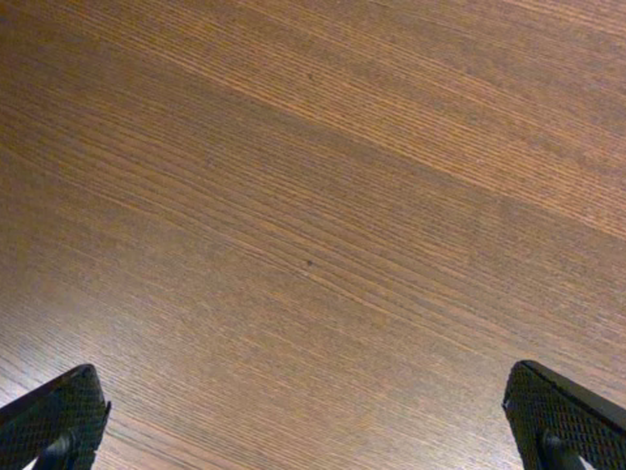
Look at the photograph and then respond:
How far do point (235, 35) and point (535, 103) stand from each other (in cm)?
21.1

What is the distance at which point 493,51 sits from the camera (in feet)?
0.930

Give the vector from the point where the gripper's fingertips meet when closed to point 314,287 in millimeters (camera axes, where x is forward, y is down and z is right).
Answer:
(201, 3, 3)

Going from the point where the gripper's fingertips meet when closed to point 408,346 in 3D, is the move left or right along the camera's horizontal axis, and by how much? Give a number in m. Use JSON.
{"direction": "right", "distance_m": 0.067}

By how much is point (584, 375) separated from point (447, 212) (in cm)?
14.1

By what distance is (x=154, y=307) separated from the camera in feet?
1.007

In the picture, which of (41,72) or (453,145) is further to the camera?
(41,72)

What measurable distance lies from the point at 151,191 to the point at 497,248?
245 millimetres

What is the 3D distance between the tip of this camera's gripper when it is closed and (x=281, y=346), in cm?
20.9

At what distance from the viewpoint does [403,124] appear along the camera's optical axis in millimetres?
289

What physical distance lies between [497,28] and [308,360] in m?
0.260

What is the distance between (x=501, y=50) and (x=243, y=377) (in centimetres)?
28.7

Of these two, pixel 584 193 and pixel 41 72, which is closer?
pixel 584 193

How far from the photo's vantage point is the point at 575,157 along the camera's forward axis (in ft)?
0.916

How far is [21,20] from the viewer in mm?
315

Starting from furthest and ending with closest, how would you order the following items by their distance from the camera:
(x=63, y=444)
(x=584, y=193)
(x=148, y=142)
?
(x=148, y=142) → (x=584, y=193) → (x=63, y=444)

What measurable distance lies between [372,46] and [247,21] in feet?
0.297

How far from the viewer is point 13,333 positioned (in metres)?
0.317

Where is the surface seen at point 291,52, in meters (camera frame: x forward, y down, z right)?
(0.296, -0.127, -0.015)

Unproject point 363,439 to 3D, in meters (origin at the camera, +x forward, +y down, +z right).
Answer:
(0.294, 0.142, 0.035)

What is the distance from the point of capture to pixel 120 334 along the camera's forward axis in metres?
0.310

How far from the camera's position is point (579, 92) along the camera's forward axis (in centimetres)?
27.9

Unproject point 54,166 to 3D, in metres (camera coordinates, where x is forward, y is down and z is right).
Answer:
(0.313, -0.051, -0.194)

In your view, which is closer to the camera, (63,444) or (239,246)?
(63,444)

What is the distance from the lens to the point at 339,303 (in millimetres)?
295

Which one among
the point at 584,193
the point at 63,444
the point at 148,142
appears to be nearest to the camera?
the point at 63,444

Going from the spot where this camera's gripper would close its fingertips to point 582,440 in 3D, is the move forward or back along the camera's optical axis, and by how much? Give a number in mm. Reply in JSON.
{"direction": "back", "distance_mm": 24}
